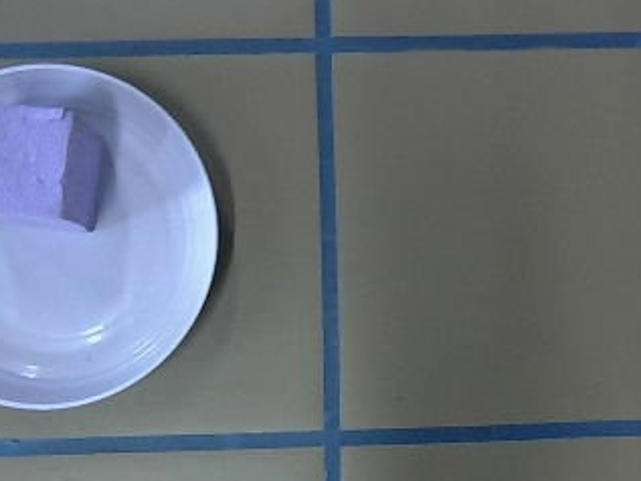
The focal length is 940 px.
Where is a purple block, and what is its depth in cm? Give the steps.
Position in the image: (33, 162)
Edges: (26, 222), (39, 107)
Size in the image = √((39 - 26)² + (222 - 107)²) = 116 px
Actual size ≈ 6.2 cm
Depth = focal length · actual size / size in the image = 940 · 6.2 / 116 = 50.2 cm
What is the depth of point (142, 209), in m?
0.56
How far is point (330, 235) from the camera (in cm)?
56.7
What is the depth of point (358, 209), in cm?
56.8
